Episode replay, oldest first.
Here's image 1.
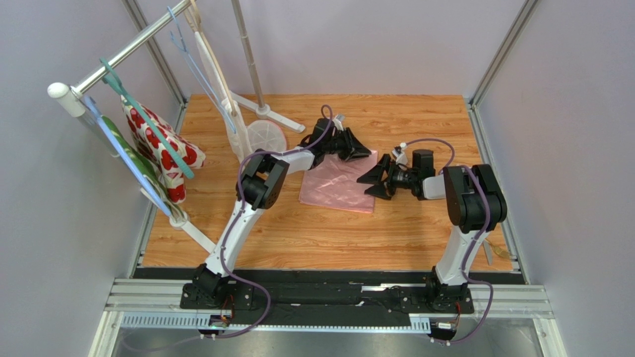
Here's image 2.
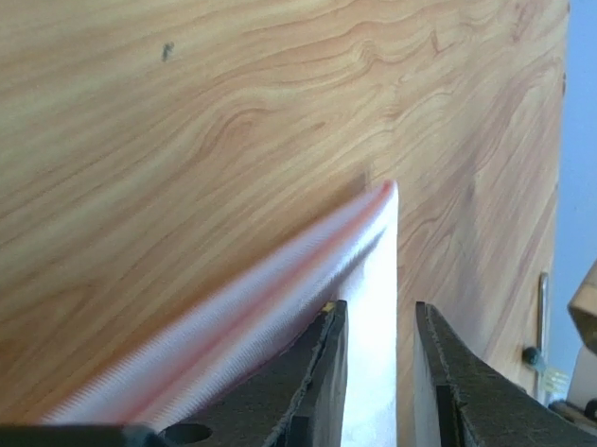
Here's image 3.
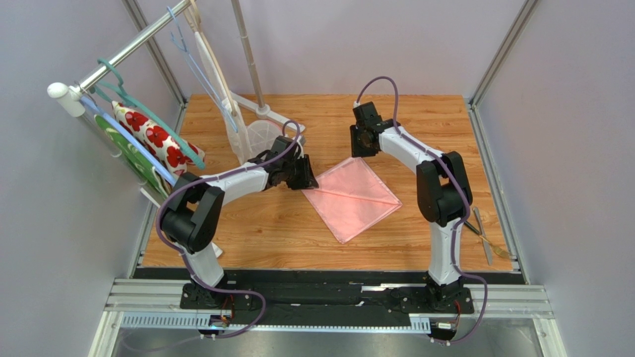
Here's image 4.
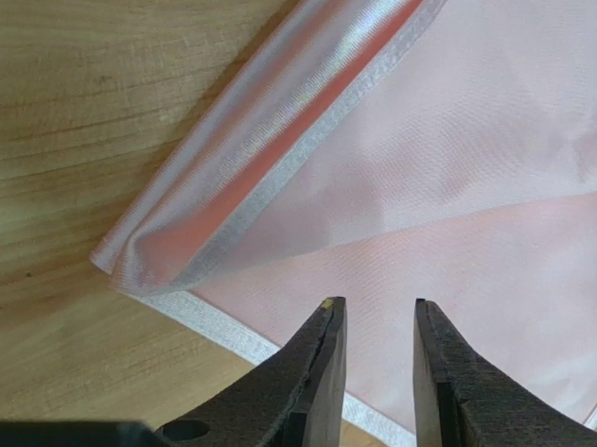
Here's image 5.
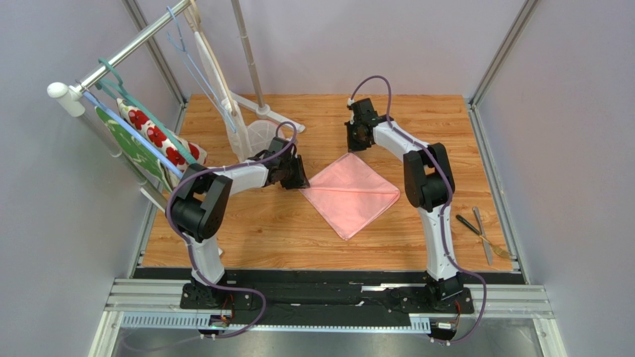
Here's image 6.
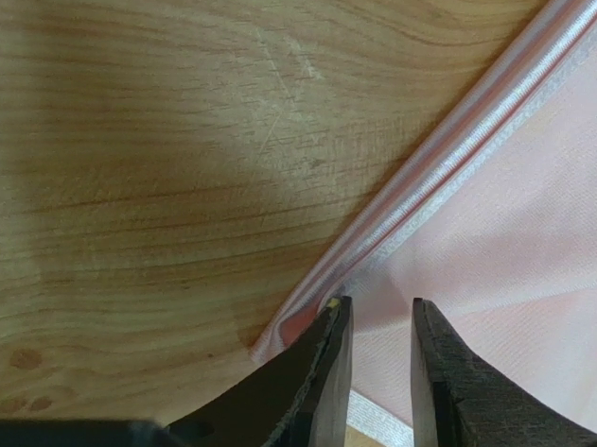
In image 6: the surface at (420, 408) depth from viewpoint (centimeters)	11.5
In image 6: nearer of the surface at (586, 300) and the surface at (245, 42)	surface at (245, 42)
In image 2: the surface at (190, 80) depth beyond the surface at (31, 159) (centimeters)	2.3
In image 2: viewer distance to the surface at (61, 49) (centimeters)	8.5
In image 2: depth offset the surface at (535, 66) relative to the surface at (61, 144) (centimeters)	27.8
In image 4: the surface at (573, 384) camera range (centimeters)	27.3
